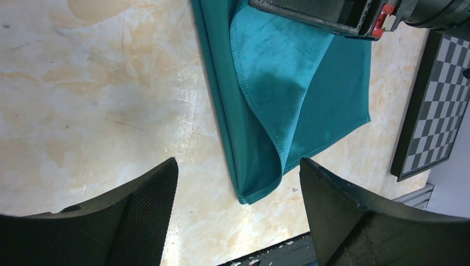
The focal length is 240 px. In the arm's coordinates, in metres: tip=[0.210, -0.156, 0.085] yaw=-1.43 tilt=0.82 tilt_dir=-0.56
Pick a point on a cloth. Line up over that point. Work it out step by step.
Cloth: at (287, 71)
Where the gripper would land: (190, 136)
Gap right in the picture ≈ 0.104 m
Gap up in the picture ≈ 0.053 m
Picture right, in the arm's axes = (cos(yaw), sin(yaw)) = (cos(-1.43), sin(-1.43)) = (0.140, -0.990)
Picture up, in the arm's axes = (-sin(yaw), cos(yaw)) = (0.990, 0.140)
Move = gap right × picture right + gap up × picture up = 0.104 × (0.140, -0.990) + 0.053 × (0.990, 0.140) = (0.067, -0.096) m
Goal = tip + move = (0.210, -0.156) + (0.067, -0.096) = (0.277, -0.252) m
Length of the move = √(0.067² + (-0.096)²) = 0.117 m
Lined up to begin with (within 0.02 m)? 0.117 ≥ 0.02, so no
